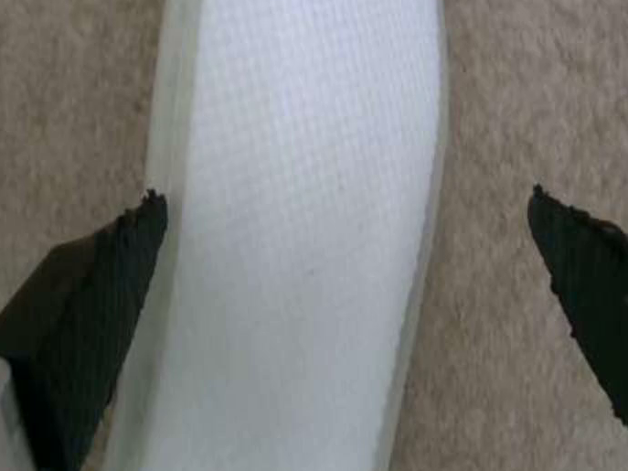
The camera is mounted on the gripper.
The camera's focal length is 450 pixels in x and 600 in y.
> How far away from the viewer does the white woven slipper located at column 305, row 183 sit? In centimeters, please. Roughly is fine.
~13 cm.
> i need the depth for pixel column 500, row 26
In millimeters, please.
~200 mm.
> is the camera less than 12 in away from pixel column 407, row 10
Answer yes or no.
Yes.
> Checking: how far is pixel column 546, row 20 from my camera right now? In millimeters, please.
~207 mm.
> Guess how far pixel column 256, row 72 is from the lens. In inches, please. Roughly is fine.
~5 in.
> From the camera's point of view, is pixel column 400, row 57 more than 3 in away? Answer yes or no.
Yes.
